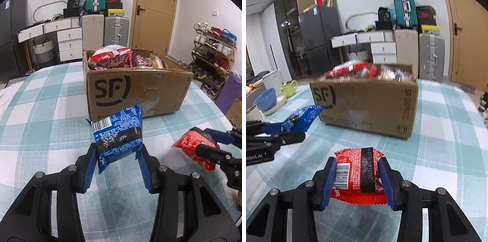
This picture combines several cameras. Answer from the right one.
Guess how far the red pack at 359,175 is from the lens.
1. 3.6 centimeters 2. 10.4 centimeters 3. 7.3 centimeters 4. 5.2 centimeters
2. 10.4 centimeters
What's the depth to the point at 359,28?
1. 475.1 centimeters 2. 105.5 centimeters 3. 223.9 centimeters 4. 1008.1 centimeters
3. 223.9 centimeters
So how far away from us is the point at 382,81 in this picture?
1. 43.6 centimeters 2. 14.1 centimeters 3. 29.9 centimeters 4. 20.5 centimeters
4. 20.5 centimeters
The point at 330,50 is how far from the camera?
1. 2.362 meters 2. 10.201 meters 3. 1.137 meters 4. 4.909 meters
1. 2.362 meters
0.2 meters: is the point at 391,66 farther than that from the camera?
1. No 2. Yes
2. Yes
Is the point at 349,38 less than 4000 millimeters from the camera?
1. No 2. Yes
2. Yes
